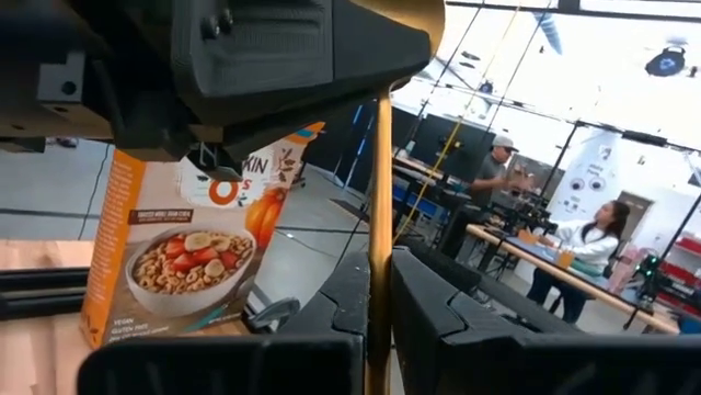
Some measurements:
distance from camera to the slim gold spoon at <379, 187>:
0.11 meters
distance from the slim gold spoon at <379, 187> to the surface at <575, 93>:
4.47 meters
the surface at <87, 181> camera range:
2.59 meters
proximity winner the surface at <694, 201> vs the surface at <575, 93>:
The surface at <694, 201>
further back: the surface at <378, 349> or the surface at <610, 234>:
The surface at <610, 234>
